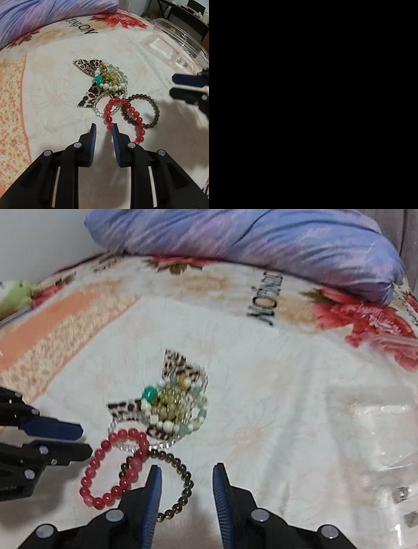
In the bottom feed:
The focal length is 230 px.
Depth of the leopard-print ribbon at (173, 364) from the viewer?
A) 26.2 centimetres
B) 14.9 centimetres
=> A
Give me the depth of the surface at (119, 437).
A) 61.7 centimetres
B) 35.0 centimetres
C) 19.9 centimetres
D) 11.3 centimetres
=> C
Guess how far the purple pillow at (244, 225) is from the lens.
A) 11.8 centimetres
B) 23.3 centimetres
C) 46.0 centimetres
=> C
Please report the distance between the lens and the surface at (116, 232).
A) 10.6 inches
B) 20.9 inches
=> B
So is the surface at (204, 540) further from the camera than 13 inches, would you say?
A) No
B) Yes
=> A
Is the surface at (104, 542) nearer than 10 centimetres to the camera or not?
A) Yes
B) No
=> A
